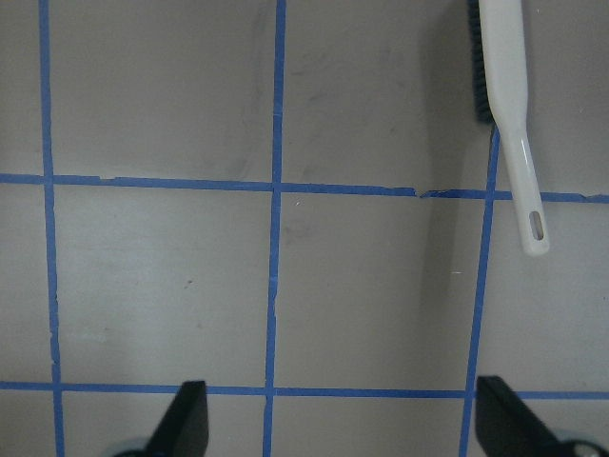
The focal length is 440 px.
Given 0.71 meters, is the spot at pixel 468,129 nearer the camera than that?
yes
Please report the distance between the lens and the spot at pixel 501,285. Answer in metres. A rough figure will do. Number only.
0.51
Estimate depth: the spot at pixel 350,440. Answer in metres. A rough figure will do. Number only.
0.53
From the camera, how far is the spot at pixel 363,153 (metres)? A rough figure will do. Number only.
0.48
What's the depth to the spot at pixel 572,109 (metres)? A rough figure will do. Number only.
0.48
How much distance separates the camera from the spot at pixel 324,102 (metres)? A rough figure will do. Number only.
0.47
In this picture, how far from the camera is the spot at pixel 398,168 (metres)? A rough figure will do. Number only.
0.48
